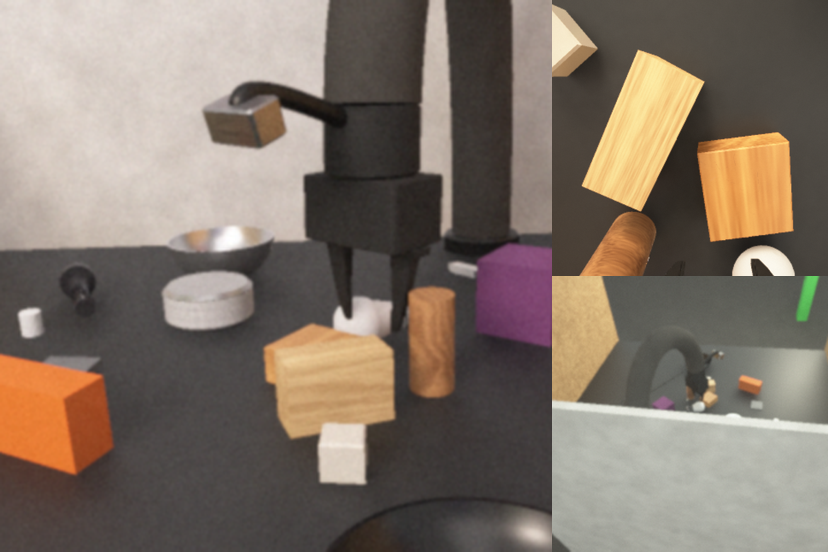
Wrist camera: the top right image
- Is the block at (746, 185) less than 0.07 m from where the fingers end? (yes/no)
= yes
